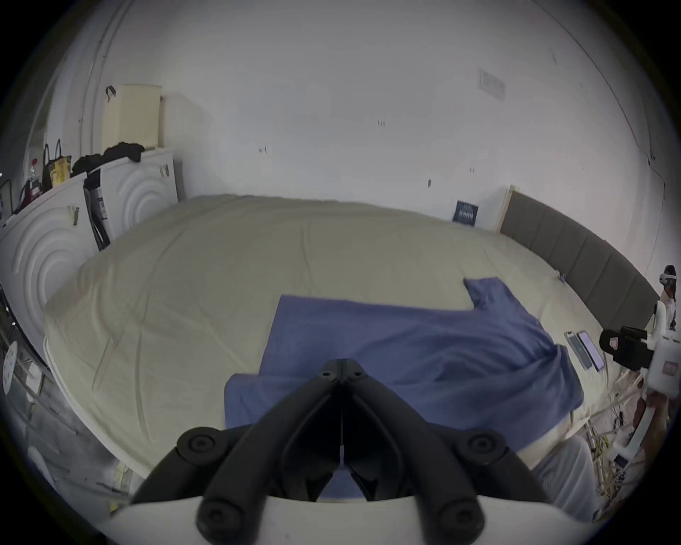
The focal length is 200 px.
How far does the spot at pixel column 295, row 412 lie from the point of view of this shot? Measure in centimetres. Around 6.1 cm
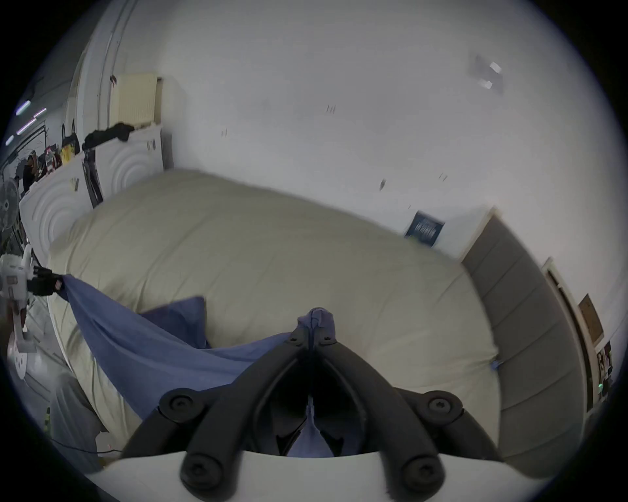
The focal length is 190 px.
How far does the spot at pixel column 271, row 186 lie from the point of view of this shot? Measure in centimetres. Around 104.8 cm
